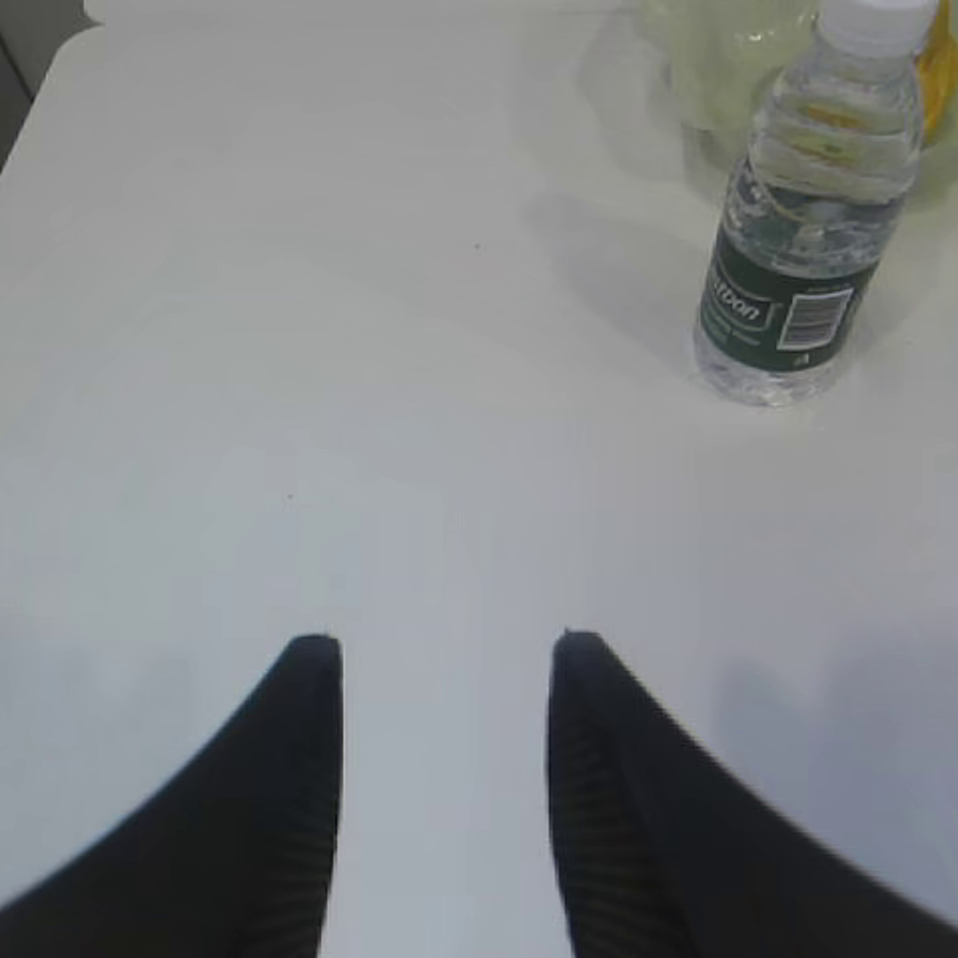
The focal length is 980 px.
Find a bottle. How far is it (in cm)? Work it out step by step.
Pixel: (827, 174)
Endpoints: (740, 164), (897, 223)
Size in pixels = √((897 - 740)² + (223 - 164)²) = 168 px
Real size ≈ 5.6 cm
Distance = focal length · real size / size in pixels = 980 · 5.6 / 168 = 32.7 cm
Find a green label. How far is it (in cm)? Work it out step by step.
Pixel: (773, 320)
Endpoints: (704, 291), (848, 325)
Size in pixels = √((848 - 704)² + (325 - 291)²) = 148 px
Real size ≈ 5.4 cm
Distance = focal length · real size / size in pixels = 980 · 5.4 / 148 = 35.8 cm
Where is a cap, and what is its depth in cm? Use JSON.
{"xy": [867, 28], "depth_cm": 27.9}
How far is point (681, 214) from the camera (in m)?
0.47
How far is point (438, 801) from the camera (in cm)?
33.2
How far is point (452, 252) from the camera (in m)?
0.47
